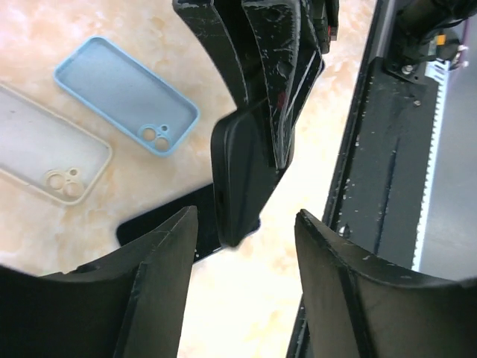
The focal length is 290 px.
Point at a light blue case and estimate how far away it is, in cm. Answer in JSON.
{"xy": [100, 74], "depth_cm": 32.6}
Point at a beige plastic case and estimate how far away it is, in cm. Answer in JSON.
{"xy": [50, 154], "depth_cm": 30.1}
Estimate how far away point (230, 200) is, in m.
0.13
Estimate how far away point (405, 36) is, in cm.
44.2
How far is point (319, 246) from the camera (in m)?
0.10
